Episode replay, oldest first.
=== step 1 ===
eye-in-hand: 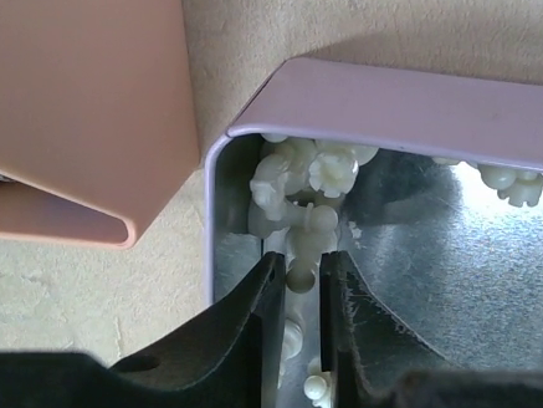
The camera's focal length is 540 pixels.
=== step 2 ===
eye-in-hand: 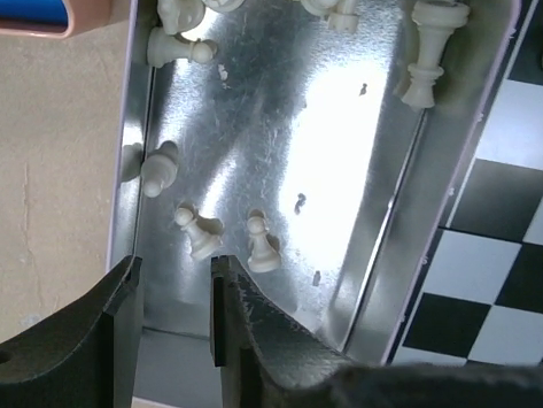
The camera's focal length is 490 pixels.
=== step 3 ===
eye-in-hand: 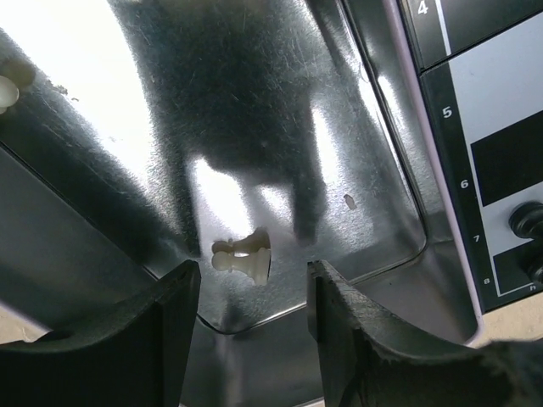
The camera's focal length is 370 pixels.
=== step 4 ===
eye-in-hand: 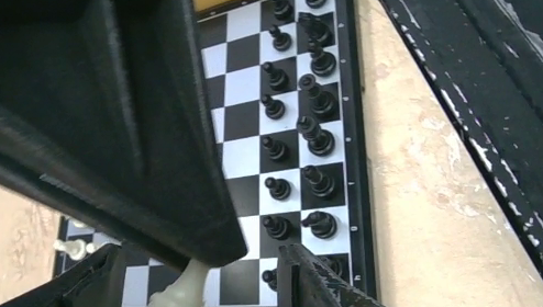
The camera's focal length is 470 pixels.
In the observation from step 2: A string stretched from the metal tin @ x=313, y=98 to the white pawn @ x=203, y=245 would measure 80 mm.
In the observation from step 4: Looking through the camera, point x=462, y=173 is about 313 mm away.
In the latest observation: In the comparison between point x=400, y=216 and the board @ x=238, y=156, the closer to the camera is point x=400, y=216.
